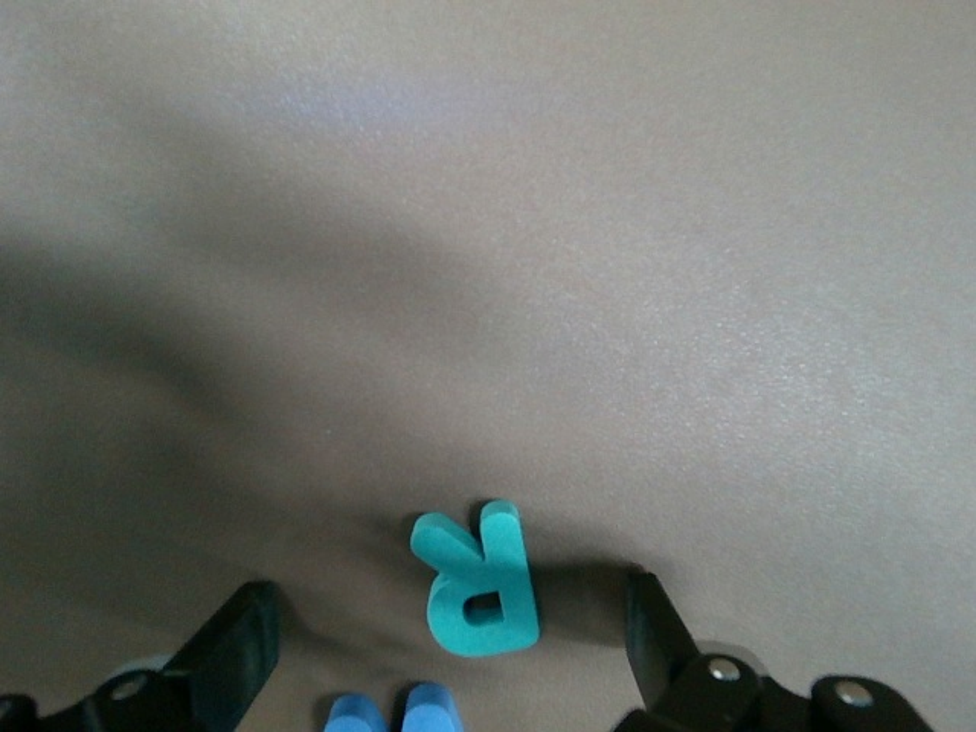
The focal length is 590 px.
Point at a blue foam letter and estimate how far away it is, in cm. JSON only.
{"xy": [490, 571], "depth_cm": 13.6}
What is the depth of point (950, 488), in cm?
14.6
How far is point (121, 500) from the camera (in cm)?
13.9
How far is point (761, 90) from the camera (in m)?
0.136
